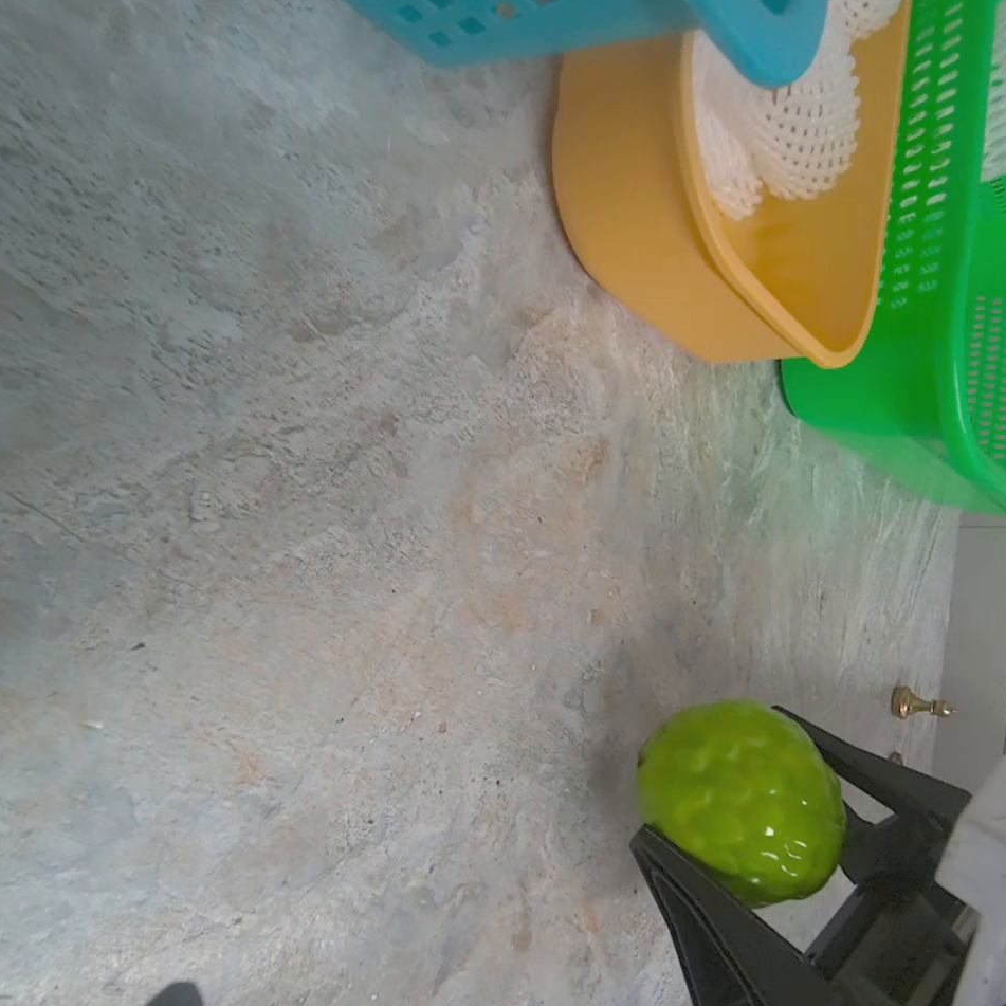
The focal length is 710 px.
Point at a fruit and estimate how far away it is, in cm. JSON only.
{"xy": [744, 803], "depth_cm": 24.4}
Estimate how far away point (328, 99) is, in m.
0.19
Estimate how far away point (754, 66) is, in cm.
15.5
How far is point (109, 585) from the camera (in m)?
0.16
